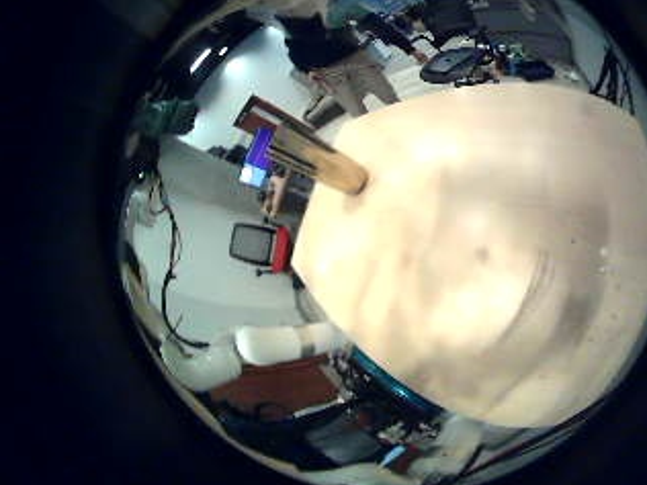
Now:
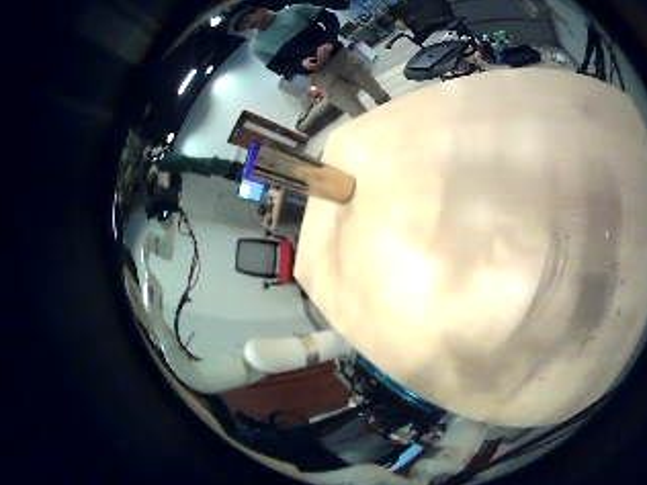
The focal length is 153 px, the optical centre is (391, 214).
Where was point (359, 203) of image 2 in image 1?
[368, 196]
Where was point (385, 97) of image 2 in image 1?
[395, 98]
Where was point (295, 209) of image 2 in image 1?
[296, 199]
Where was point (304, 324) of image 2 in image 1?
[293, 315]
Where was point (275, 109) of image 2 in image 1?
[284, 97]
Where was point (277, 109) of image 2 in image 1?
[286, 97]
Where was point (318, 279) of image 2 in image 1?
[319, 270]
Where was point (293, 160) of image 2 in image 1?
[308, 143]
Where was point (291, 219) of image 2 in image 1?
[292, 208]
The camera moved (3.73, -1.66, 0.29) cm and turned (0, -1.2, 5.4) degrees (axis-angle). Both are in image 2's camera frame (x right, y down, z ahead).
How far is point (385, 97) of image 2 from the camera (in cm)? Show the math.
Match in image 1: (395, 98)
Lens distortion: too large to triangulate
Estimated depth ≈ 117.2 cm
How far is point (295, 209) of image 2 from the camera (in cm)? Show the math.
Match in image 1: (296, 199)
Lens distortion: too large to triangulate
Estimated depth ≈ 216.1 cm
